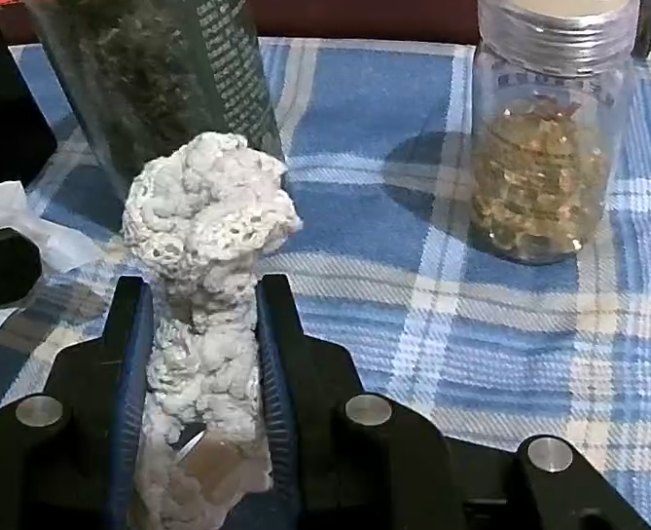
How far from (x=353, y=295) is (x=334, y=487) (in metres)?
0.093

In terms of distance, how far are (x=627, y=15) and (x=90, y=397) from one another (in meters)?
0.129

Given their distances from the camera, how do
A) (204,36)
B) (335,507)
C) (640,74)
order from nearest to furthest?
(335,507)
(204,36)
(640,74)

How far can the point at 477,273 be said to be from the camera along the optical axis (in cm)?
17.1

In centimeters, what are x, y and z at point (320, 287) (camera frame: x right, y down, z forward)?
(-0.1, 0.6, 17.0)

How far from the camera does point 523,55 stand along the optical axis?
0.124 metres

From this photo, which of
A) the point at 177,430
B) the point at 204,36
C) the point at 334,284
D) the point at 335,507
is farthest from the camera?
the point at 334,284

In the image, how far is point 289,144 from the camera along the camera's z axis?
211 millimetres

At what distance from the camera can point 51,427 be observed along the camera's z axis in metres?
0.073

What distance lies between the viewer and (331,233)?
184 mm

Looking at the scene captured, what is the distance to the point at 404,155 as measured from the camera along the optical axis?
0.201 meters

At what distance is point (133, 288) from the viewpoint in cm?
11.1

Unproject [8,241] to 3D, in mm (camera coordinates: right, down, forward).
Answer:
(-73, -4, 126)

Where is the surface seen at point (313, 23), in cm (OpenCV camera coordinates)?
(-0.3, -9.6, 22.8)

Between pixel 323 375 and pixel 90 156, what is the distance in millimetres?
168

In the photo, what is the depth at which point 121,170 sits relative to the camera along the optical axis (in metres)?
0.161

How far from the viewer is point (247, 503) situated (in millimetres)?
136

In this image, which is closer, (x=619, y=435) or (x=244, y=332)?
(x=244, y=332)

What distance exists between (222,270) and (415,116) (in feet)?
0.422

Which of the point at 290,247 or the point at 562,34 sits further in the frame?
the point at 290,247

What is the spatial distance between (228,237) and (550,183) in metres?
0.090

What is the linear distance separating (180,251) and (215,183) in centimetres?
1.4

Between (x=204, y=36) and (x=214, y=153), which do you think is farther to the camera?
(x=204, y=36)
